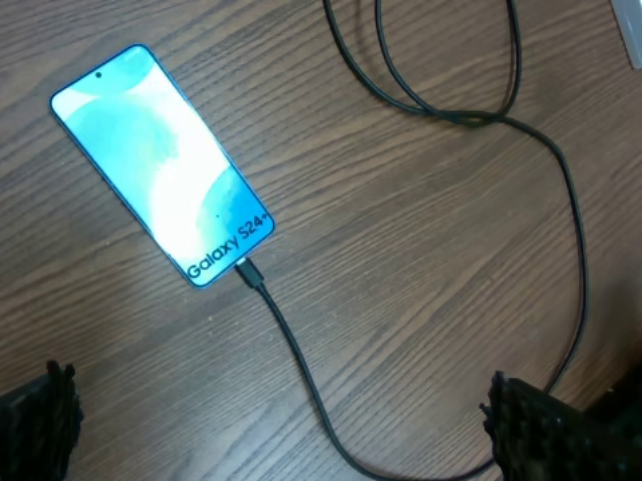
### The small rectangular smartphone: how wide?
74 millimeters

